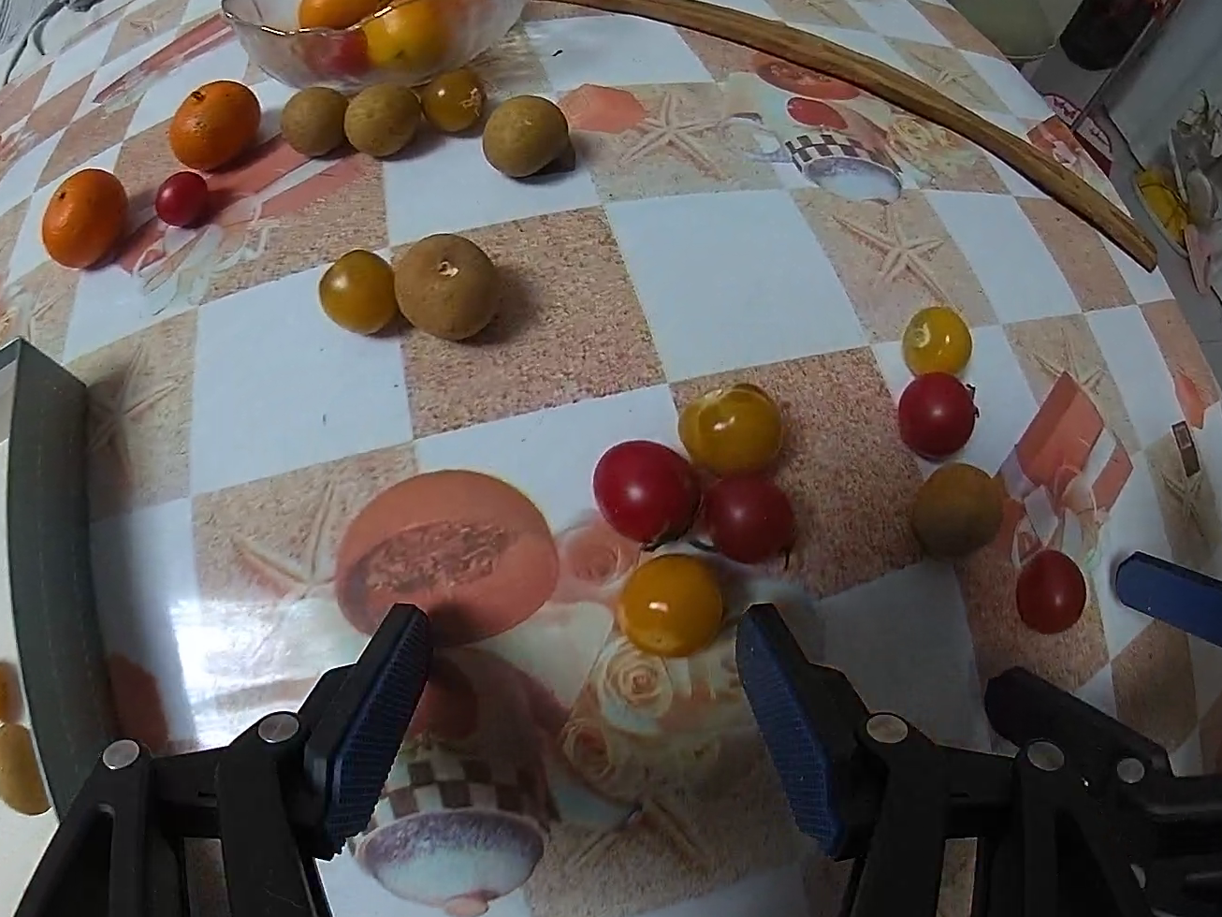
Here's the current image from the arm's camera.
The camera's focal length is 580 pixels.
the yellow cherry tomato width estimate: 24 millimeters.
nearer of the curved wooden stick and the yellow cherry tomato: The yellow cherry tomato.
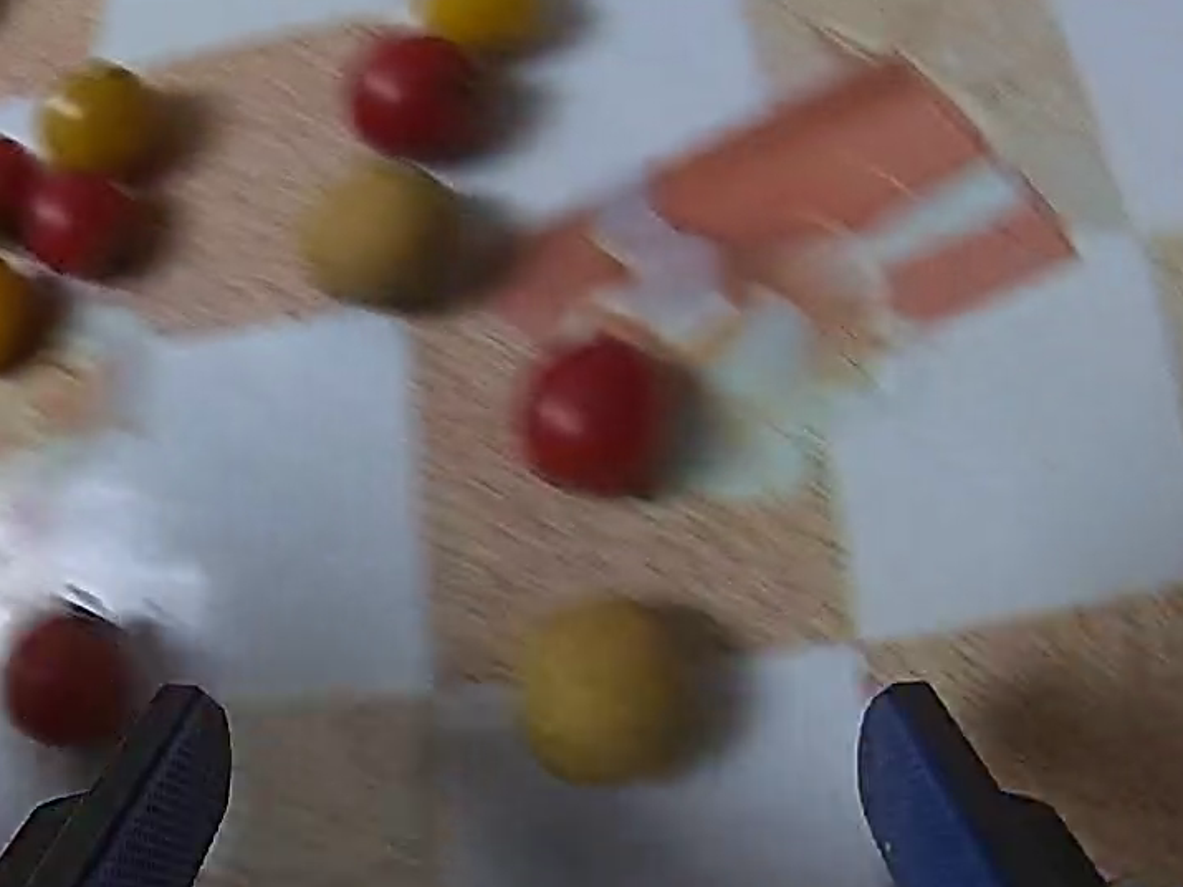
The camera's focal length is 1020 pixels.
the tan longan width estimate: 25 millimeters.
